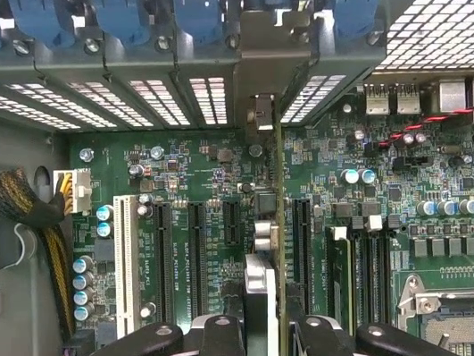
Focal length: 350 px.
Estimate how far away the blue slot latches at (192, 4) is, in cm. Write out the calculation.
Real size ~ 1.2 cm
Endpoints: (174, 6), (220, 3)
Size in the image = sqrt((220 - 174)**2 + (6 - 3)**2) = 46 px
Depth = focal length * real size / size in the image = 350 * 1.2 / 46 = 9.1 cm
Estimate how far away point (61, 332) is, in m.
0.204
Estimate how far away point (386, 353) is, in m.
0.092
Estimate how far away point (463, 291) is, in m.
0.211
